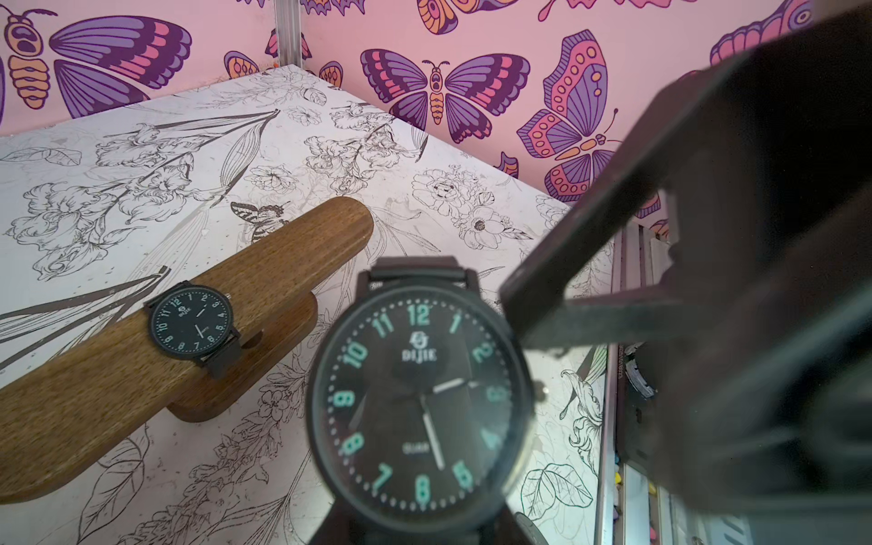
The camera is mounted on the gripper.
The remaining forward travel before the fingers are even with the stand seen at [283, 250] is 0.149 m.
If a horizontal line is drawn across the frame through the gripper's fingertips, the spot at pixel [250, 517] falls below it.
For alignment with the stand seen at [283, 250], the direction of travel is left.
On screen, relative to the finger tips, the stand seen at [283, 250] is higher.
